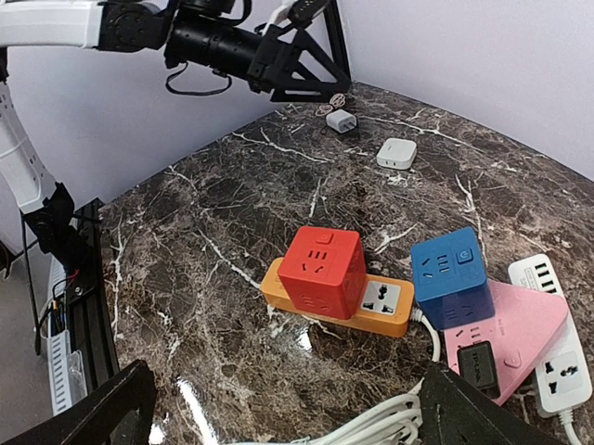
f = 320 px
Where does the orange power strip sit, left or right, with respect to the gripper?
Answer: right
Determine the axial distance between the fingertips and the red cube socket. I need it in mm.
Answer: 152
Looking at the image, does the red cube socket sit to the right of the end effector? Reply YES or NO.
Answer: YES
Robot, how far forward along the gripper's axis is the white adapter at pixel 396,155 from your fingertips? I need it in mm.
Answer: 409
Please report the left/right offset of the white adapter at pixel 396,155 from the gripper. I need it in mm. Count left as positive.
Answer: -167
